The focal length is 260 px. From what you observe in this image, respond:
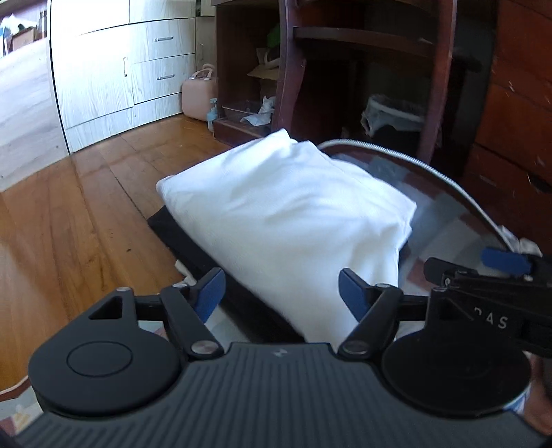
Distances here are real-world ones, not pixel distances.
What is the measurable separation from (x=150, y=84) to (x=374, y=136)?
1.033 meters

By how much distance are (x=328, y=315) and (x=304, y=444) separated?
18.7 centimetres

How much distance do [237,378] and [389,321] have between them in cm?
5.1

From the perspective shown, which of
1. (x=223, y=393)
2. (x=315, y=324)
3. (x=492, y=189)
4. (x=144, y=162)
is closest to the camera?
(x=223, y=393)

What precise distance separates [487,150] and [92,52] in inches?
54.36

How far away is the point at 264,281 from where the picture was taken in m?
0.232

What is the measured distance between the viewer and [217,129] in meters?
0.901

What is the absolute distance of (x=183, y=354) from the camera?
6.1 cm

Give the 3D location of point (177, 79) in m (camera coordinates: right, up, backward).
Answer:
(-0.518, 0.726, -1.086)

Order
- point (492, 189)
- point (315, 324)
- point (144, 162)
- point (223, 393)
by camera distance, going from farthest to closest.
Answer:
1. point (144, 162)
2. point (492, 189)
3. point (315, 324)
4. point (223, 393)

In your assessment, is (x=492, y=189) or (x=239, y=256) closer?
(x=239, y=256)

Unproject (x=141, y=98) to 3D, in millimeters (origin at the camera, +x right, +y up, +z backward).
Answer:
(-662, 594, -997)

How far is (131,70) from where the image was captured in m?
0.884

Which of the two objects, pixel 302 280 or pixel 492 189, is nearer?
pixel 302 280

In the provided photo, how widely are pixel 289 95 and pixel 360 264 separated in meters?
0.440

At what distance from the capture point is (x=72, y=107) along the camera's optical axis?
2.474ft

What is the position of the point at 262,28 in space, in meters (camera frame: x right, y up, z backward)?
(-0.070, 0.768, -0.802)

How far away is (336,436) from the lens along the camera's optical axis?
3.5 cm

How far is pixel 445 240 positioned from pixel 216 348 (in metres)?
0.501

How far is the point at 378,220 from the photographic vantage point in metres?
0.300

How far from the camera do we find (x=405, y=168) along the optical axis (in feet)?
1.248

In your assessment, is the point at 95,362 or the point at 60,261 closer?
the point at 95,362

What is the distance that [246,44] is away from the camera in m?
0.800
